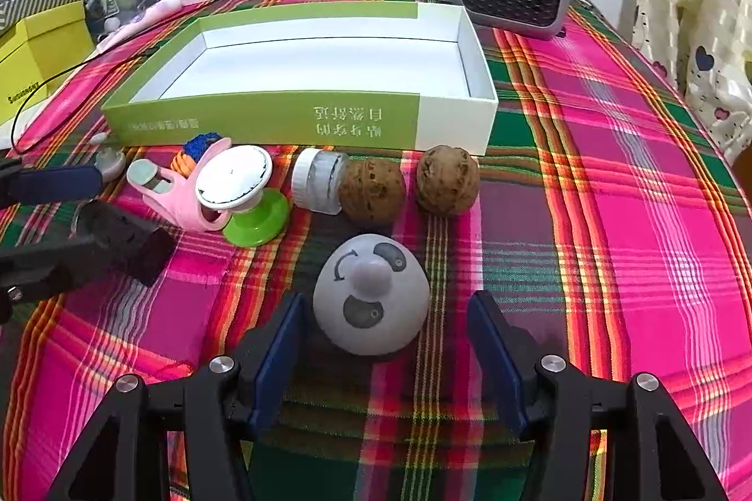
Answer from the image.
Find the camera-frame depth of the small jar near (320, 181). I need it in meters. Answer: 0.135 m
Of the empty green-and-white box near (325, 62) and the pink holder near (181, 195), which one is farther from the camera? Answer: the empty green-and-white box
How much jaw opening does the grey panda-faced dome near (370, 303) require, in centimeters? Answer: 3.8 cm
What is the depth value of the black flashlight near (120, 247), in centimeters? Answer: 11.5 cm
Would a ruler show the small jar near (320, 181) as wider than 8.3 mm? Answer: yes
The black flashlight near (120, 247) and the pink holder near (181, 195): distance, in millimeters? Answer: 38 mm
